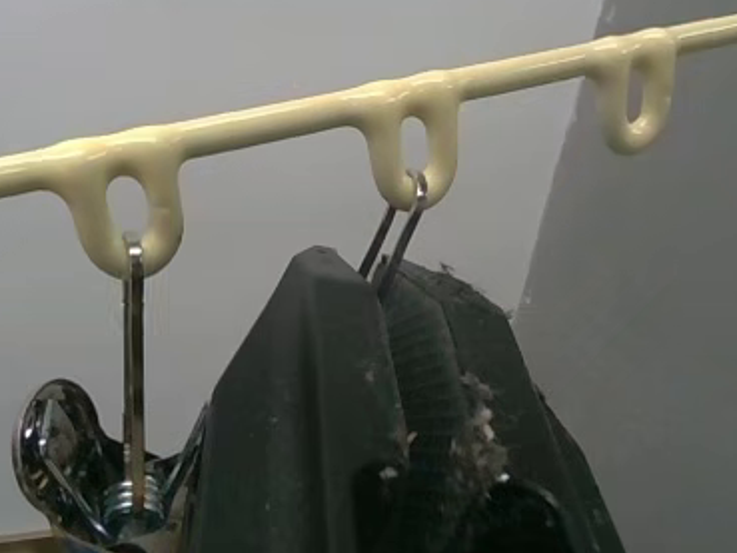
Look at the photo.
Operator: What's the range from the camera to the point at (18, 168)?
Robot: Approx. 3.6in
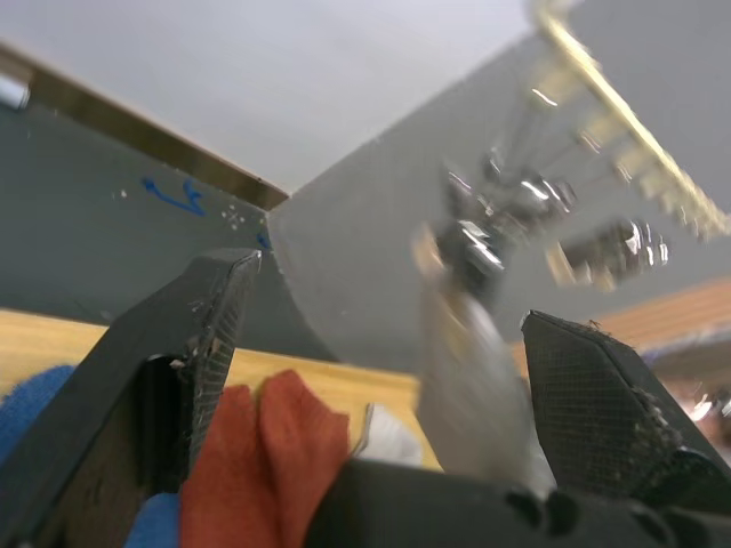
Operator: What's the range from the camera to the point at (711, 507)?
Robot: Approx. 2.4in
